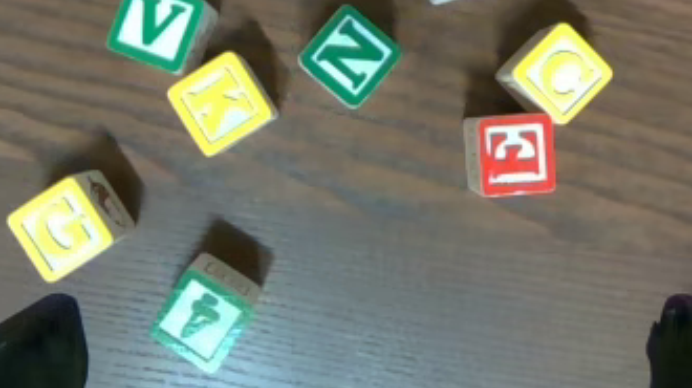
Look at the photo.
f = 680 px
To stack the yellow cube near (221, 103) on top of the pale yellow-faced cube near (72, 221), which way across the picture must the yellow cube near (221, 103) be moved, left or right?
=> left
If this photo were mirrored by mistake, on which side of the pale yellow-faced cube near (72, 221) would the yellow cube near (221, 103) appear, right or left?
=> left
